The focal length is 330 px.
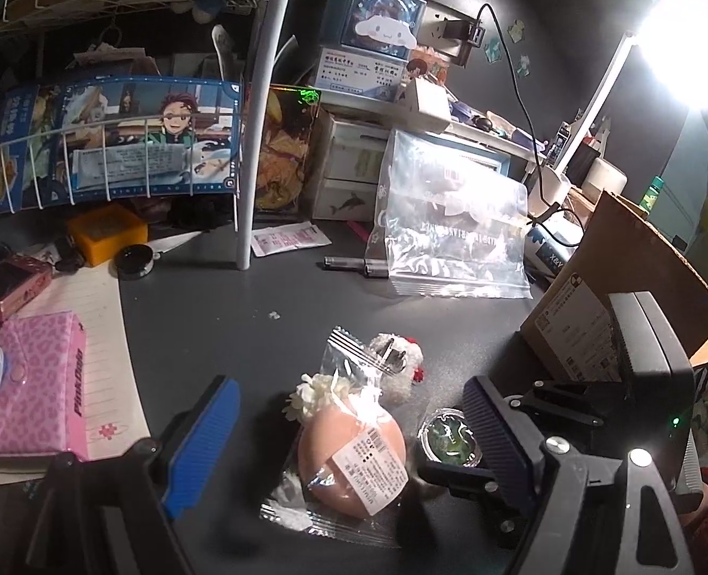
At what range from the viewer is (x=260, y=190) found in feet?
1.13

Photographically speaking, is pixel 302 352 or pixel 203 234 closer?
pixel 302 352

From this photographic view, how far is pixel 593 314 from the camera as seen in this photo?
23.6 cm

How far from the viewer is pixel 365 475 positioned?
151mm

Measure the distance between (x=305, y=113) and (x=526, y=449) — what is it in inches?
13.08

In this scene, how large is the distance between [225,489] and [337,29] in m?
0.40

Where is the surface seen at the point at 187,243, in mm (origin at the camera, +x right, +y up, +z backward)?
(-171, 45, -301)

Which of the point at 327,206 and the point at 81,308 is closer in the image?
the point at 81,308

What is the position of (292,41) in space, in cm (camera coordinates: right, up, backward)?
(-6.5, 26.3, -27.0)

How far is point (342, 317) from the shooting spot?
279mm

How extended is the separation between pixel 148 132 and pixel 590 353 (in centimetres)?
43.4

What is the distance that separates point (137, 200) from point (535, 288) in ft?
1.68

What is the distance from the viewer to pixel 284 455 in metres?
0.18

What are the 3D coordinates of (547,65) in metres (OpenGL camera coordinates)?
(0.389, 0.447, -0.453)

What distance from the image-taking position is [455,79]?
460 mm

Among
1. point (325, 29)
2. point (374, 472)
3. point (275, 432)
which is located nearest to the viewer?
point (374, 472)

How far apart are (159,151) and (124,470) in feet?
0.77

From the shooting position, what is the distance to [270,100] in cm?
27.8

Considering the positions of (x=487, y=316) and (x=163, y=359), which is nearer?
(x=163, y=359)

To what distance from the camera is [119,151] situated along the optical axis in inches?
7.61

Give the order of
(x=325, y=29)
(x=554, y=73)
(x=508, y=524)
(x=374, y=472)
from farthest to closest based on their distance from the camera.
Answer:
(x=554, y=73), (x=325, y=29), (x=374, y=472), (x=508, y=524)

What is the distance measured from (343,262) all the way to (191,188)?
16.3 cm

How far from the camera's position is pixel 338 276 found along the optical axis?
0.32m
